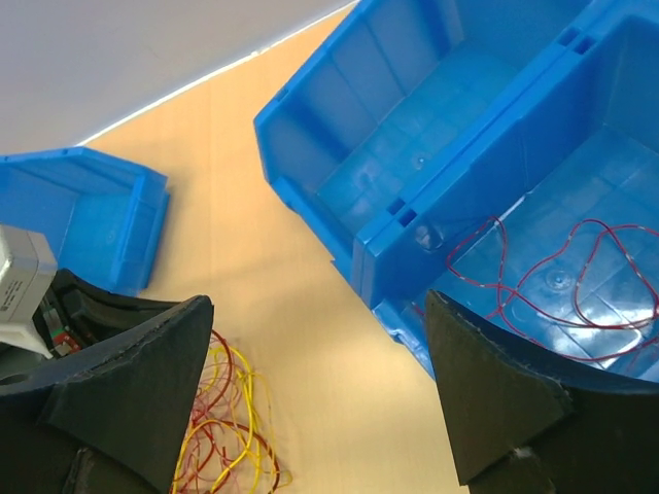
(1) What's the distance to the point at (512, 144) from the camera position? (in centimetres)
Solution: 24.6
(2) Is the point at (133, 255) further away from the camera than the point at (544, 175)? (yes/no)
Solution: yes
(3) depth from camera for the point at (470, 73)
(in centimetres)
Solution: 36.8
(4) Is the point at (488, 451) in front of the point at (22, 220), as seen from the camera? (yes/no)
Solution: yes
(5) From this vantage point, how far off is the point at (97, 50)? (in centimetres)
Solution: 49.4
(6) What is the distance between the point at (470, 73) and the point at (544, 175), measured point to point? (in centimetres)
Solution: 12.3
